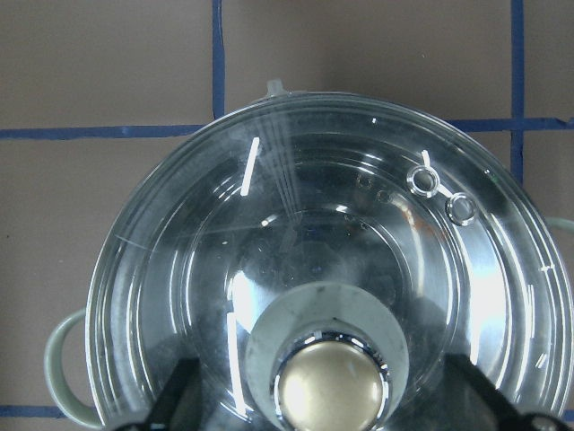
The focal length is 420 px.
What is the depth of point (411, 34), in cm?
33.5
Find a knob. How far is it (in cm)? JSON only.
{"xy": [330, 382], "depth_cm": 14.9}
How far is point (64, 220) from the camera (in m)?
0.35
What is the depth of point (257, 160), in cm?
22.6
